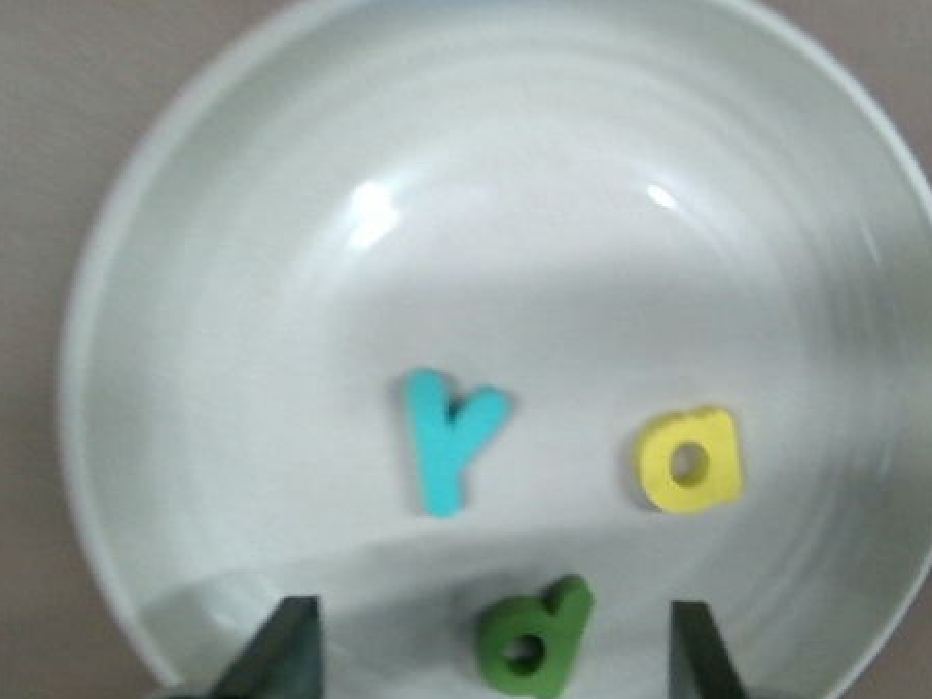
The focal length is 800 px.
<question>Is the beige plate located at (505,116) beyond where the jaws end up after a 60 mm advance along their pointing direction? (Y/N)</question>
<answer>N</answer>
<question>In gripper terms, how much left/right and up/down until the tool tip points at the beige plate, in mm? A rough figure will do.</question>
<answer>0 mm to the right, 109 mm up</answer>
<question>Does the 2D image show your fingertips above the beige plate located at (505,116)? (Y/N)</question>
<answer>N</answer>
